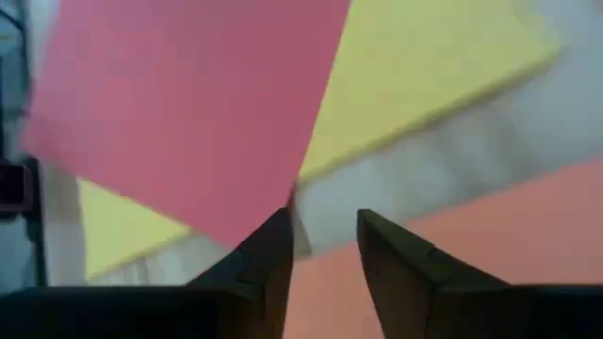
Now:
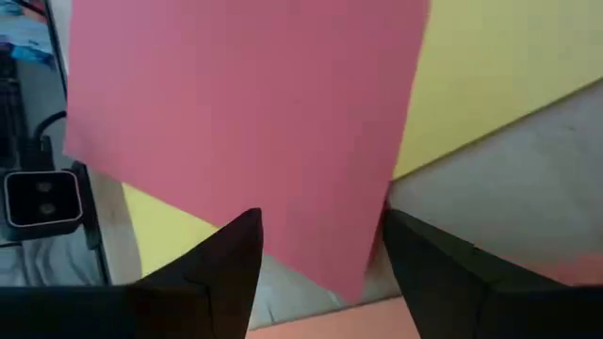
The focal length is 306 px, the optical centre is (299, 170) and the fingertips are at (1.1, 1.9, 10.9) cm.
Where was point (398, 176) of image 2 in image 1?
[302, 175]
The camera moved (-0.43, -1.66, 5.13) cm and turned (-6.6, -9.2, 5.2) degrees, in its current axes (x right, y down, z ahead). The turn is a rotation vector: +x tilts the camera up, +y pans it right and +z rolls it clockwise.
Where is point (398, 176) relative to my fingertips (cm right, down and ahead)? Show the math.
In image 1: (302, 175)
Lens distortion: small
Corrected for the turn = (302, 175) rotated by (6.6, 9.2, -5.2) degrees = (351, 137)
Parallax in x = 351 - 398 = -47 px
Pixels from centre = 351 - 299 = 52 px
Depth = (focal length * move right - pixels from centre * move ahead) / parallax = (306 * (-0.43) - 52 * 5.13) / (-47) = (-131.58 - 266.76) / (-47) = -398.34 / (-47) = 8.5 cm
Right of the camera = (x - centre x) * depth / focal length = (398 - 299) * 8.5 / 306 = 2.8 cm
Down from the camera = (y - centre y) * depth / focal length = (176 - 170) * 8.5 / 306 = 0.2 cm
Offset = (right, down, depth) - fingertips = (2.8, 0.2, 8.5) - (1.1, 1.9, 10.9) = (1.7, -1.7, -2.4) cm
Between the fingers? no
